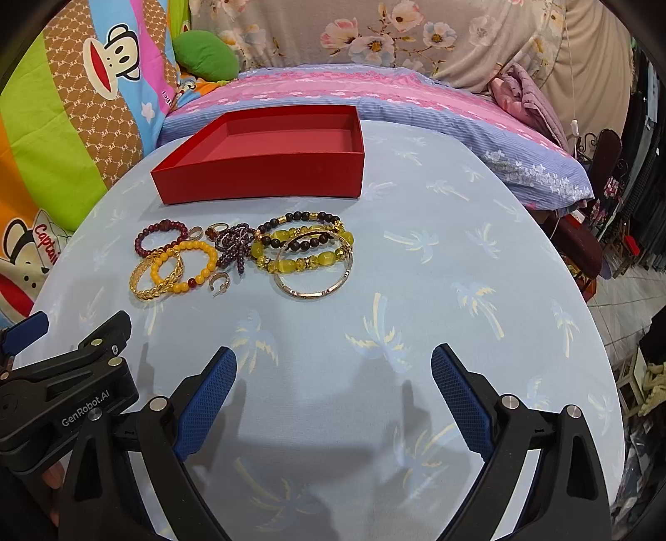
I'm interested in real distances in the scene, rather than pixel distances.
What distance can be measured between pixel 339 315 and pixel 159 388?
0.137 m

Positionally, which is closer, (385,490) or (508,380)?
(385,490)

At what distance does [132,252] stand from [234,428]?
0.706ft

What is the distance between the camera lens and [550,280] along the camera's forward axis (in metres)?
0.197

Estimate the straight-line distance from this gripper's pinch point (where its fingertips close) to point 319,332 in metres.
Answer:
0.039

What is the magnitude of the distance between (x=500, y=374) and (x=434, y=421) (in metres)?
0.061

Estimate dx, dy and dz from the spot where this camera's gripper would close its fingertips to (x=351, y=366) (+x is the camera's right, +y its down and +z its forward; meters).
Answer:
(0.009, 0.016, 0.022)

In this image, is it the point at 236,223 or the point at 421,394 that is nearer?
the point at 421,394

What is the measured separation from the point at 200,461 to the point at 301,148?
38.6cm

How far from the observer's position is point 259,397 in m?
0.137

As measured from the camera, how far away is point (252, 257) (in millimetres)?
206

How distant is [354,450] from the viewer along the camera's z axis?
11.9 centimetres

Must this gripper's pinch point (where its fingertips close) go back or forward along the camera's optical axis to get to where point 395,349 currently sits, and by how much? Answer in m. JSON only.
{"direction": "forward", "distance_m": 0.029}

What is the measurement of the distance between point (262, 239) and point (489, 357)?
0.198m

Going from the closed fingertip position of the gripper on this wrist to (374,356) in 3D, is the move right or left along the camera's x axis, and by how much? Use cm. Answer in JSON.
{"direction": "right", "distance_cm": 2.4}

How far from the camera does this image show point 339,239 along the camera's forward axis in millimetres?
213

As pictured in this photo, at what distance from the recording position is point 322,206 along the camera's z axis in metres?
0.252

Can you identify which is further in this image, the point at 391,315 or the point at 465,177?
the point at 465,177

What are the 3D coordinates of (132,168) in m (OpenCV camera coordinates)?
(-0.403, -0.223, 0.361)

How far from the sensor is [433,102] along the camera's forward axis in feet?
1.837

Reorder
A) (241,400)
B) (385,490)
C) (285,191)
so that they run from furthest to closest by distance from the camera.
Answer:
(285,191)
(241,400)
(385,490)

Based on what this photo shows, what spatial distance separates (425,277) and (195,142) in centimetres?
36.0

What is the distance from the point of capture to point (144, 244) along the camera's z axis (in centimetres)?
22.1

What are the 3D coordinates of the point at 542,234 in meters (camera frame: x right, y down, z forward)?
(0.264, -0.057, 0.245)

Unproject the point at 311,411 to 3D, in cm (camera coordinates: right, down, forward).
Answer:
(-1.3, 7.4, 13.3)

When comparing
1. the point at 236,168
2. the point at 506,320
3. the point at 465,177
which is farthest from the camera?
the point at 465,177

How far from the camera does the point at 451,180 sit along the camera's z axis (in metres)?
0.301
